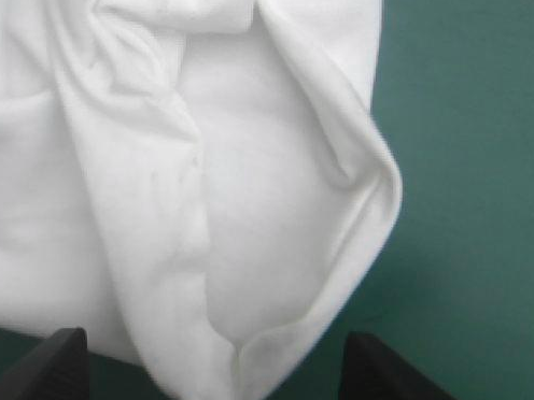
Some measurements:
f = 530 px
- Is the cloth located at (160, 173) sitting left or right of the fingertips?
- left
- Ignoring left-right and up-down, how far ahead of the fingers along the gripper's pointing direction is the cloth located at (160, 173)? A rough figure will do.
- 1 in more.
